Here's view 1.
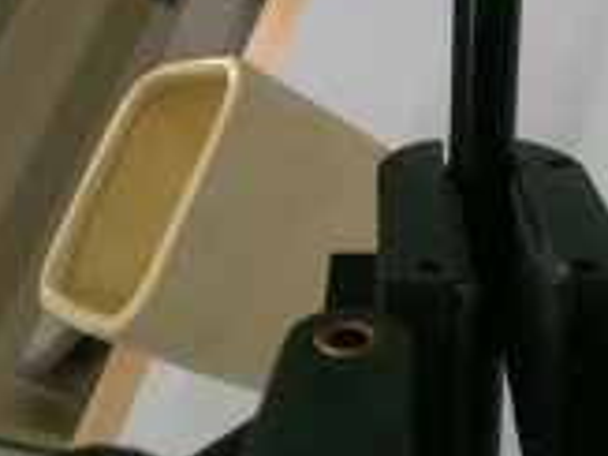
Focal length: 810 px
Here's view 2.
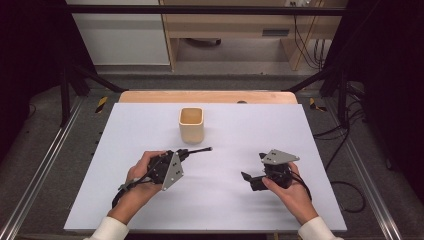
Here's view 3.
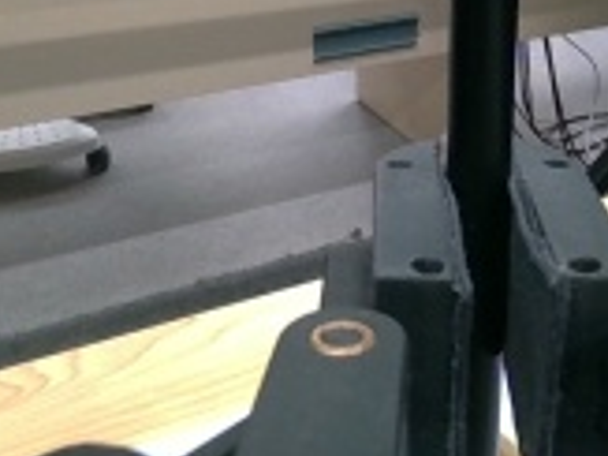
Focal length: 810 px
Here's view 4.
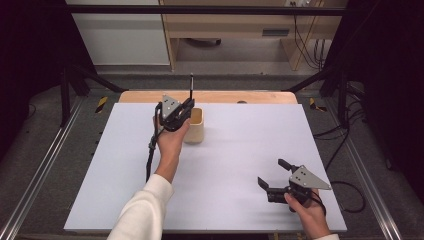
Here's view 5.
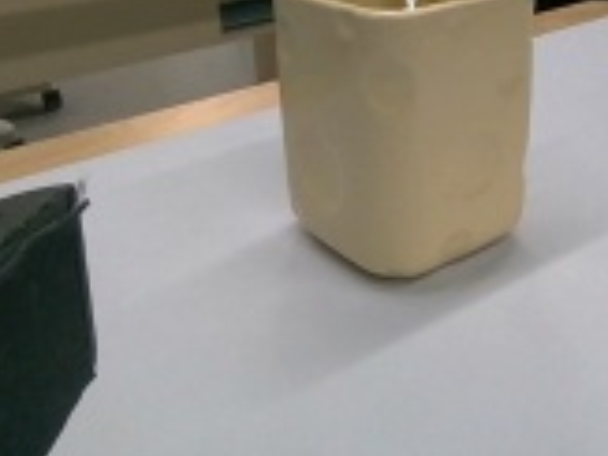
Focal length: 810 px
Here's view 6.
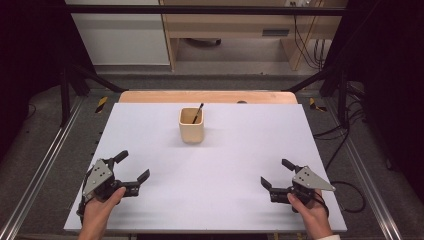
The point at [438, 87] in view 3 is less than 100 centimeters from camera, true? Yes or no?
no
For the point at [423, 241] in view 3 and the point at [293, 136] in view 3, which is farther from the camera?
the point at [293, 136] in view 3
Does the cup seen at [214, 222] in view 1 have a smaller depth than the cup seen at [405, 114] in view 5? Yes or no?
yes
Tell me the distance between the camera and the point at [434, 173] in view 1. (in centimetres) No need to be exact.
10 centimeters
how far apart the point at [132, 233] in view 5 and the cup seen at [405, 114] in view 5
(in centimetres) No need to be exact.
15 centimeters
